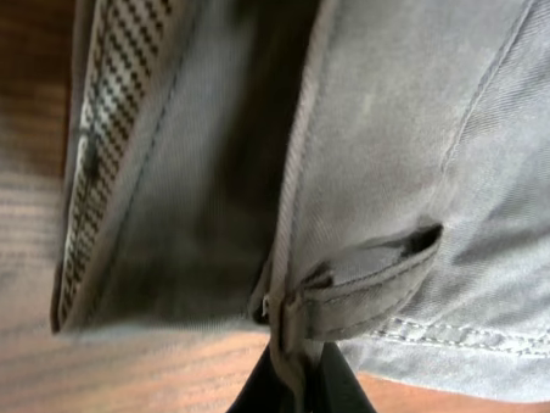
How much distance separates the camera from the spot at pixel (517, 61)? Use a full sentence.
The spot at pixel (517, 61) lies at roughly 3.1 inches from the camera.
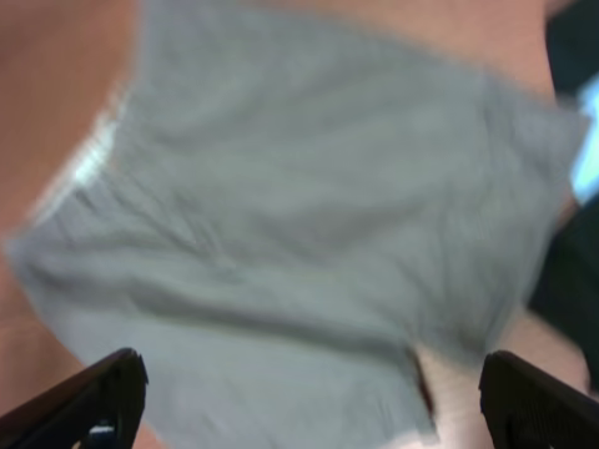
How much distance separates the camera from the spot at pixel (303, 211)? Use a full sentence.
The spot at pixel (303, 211) lies at roughly 17.4 inches from the camera.
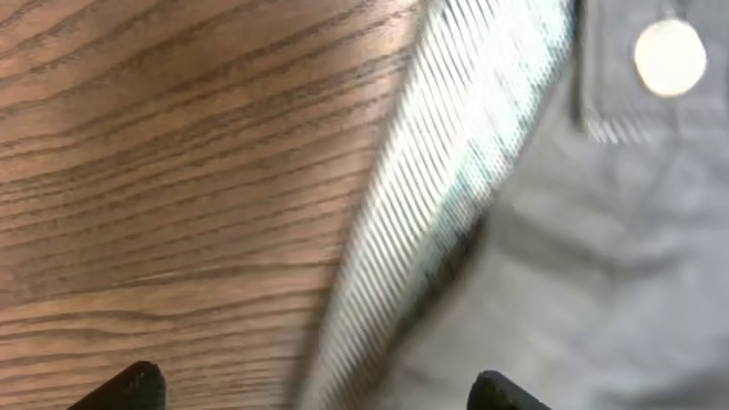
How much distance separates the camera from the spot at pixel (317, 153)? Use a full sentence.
The spot at pixel (317, 153) lies at roughly 5.7 inches from the camera.
